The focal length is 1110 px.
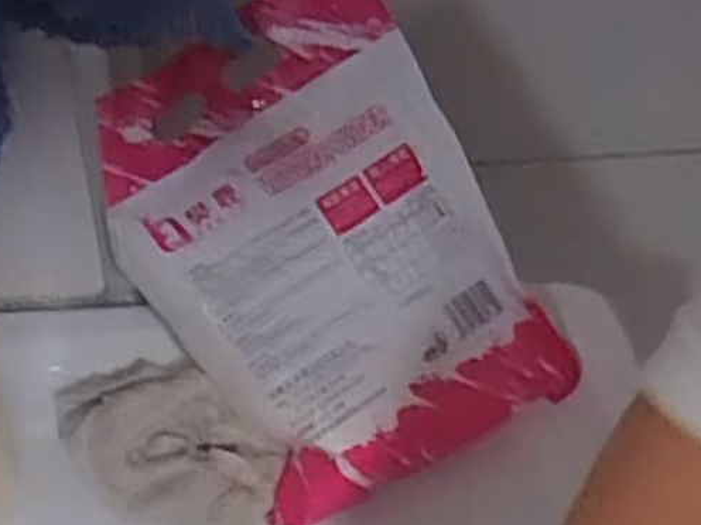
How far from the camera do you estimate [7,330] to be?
22.12 inches

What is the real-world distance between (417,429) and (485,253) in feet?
0.309

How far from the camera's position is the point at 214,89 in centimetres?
52.6

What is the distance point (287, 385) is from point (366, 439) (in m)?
0.044

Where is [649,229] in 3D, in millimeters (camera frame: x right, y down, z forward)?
(266, -29, 1031)

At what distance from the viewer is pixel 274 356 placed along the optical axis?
1.653ft

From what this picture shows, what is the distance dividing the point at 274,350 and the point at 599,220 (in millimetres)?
583

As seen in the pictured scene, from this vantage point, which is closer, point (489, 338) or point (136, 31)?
point (136, 31)

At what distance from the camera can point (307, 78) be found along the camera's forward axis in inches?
21.13

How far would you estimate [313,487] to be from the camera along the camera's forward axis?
1.685 ft

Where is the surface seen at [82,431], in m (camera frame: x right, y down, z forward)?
(-0.126, 0.080, 0.513)

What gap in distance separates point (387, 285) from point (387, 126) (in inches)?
3.03

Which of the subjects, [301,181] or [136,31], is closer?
[136,31]

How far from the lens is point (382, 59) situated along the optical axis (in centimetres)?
53.9

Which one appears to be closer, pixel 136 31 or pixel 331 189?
pixel 136 31

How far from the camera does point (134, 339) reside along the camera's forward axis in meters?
0.567

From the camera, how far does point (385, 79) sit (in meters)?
0.542

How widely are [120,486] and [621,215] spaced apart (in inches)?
25.47

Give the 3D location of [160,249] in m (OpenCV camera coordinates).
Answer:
(-0.087, -0.006, 0.505)

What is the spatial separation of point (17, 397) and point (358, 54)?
23.8 centimetres

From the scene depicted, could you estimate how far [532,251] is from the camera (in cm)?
103.3
